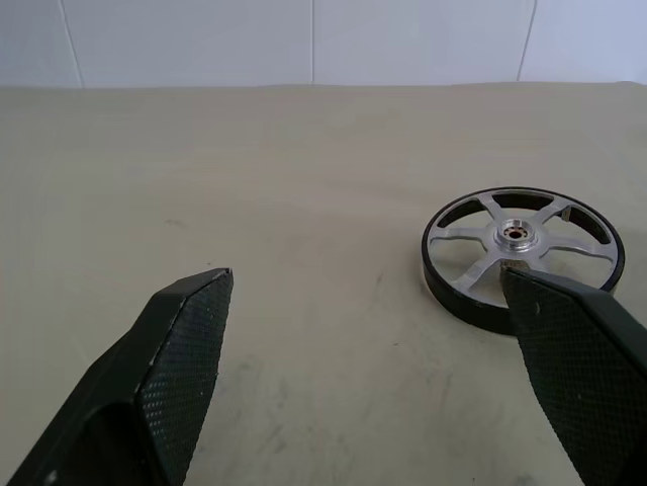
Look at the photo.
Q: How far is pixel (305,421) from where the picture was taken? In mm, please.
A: 138 millimetres
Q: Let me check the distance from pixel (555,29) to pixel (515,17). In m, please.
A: 0.06 metres
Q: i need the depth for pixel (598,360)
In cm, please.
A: 7 centimetres
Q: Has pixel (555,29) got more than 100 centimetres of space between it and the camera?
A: no
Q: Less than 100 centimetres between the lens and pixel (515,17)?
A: yes
